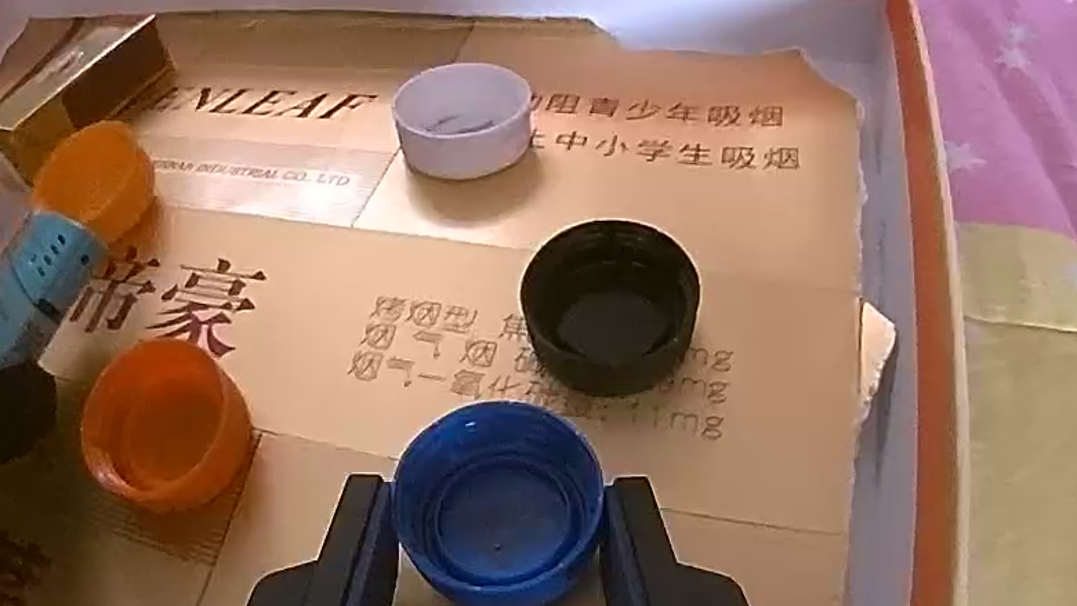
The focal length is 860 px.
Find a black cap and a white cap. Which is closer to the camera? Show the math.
Black cap: pixel (608, 297), depth ~ 14.8 cm
White cap: pixel (463, 116), depth ~ 18.5 cm
Depths: 14.8 < 18.5
Answer: black cap
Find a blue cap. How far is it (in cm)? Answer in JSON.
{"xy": [501, 490], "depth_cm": 12.4}
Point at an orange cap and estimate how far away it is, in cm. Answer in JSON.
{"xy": [163, 416], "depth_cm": 14.6}
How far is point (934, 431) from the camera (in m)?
0.11
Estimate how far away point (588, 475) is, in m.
0.12
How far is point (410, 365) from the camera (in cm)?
15.5
